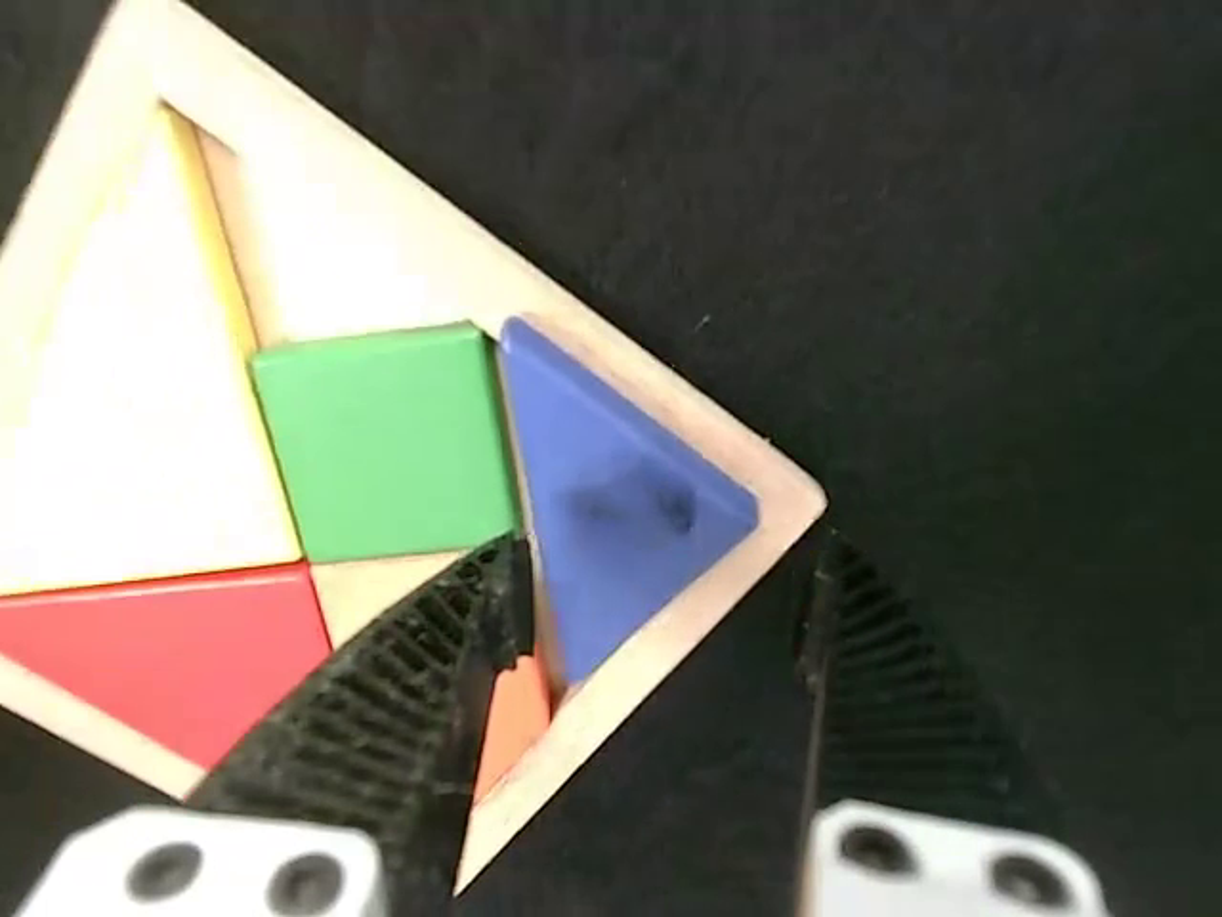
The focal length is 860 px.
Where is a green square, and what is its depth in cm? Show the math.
Location: (384, 421)
Edges: (277, 459), (501, 429)
Apparent span = sqrt((501 - 277)^2 + (459 - 429)^2) = 226 px
Physical span ≈ 3.5 cm
Distance = focal length * physical span / apparent span = 860 * 3.5 / 226 = 13.3 cm
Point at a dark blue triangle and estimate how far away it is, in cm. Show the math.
Location: (634, 514)
Edges: (530, 503), (711, 464)
Apparent span = sqrt((711 - 530)^2 + (503 - 464)^2) = 185 px
Physical span ≈ 2.9 cm
Distance = focal length * physical span / apparent span = 860 * 2.9 / 185 = 13.5 cm
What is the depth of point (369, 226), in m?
0.122
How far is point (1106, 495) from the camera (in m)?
0.143
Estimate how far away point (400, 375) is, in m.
0.128
